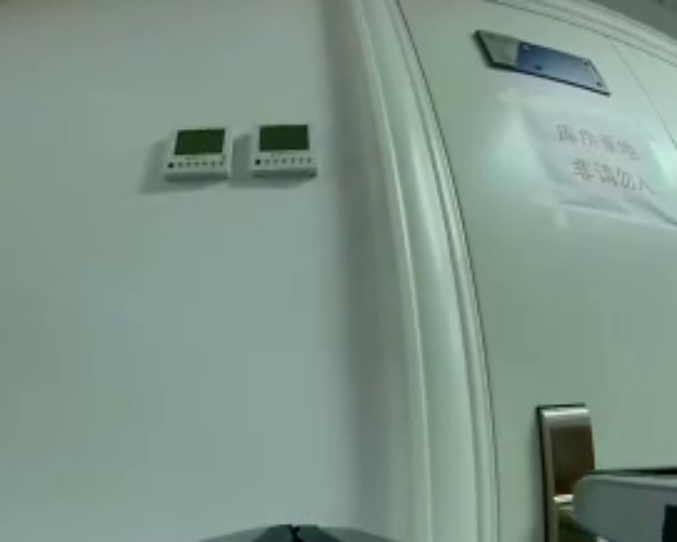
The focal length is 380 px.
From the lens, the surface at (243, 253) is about 17 in away.
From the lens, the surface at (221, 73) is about 23 in away.
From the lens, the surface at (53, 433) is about 12 in away.
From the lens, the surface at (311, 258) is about 17 in away.
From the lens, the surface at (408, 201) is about 19 in away.
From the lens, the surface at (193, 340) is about 15 in away.
